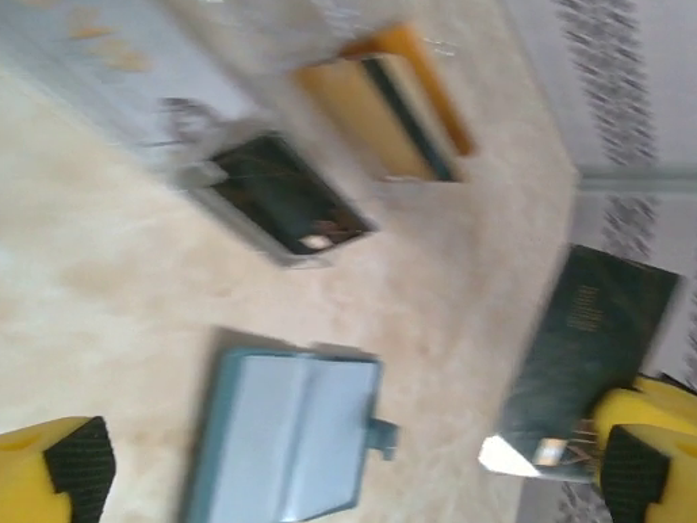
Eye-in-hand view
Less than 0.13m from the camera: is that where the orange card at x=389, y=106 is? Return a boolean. False
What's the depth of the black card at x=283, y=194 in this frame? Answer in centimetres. 24.6cm.
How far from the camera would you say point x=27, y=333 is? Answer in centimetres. 19.6cm.
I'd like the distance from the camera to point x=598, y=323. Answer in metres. 0.179m.
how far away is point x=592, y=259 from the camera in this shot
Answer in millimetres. 173mm.
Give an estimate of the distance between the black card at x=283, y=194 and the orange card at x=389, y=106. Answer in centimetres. 6.3cm.
